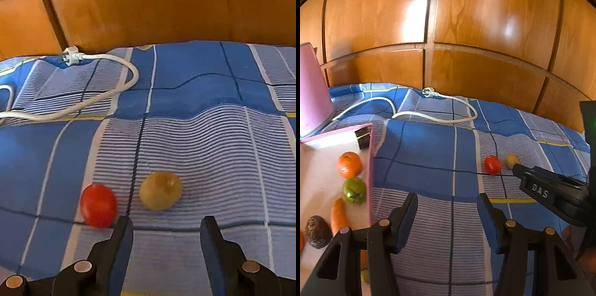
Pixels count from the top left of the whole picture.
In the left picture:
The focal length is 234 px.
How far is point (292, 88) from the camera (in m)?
0.213
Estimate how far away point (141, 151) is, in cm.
18.5
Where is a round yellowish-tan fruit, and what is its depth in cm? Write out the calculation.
Pixel: (160, 190)
Edge pixels: (139, 190), (182, 190)
Apparent span = 182 − 139 = 43 px
True span ≈ 2.8 cm
Depth = focal length × true span ÷ apparent span = 234 × 2.8 ÷ 43 = 15.2 cm
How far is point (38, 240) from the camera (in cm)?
15.0
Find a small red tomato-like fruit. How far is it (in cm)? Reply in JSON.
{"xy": [98, 205], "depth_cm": 14.4}
